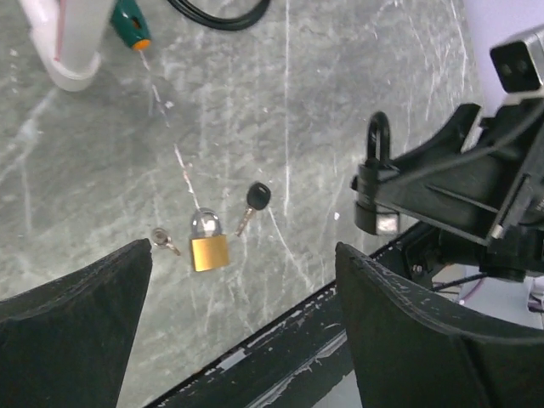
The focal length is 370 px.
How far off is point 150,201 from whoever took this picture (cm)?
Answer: 33.7 cm.
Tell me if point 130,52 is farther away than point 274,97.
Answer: No.
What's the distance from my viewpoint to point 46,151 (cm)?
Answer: 28.9 cm.
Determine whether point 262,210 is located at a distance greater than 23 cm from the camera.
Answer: Yes.
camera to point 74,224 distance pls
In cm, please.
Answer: 30.0 cm.
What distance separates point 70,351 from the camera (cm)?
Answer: 8.6 cm.
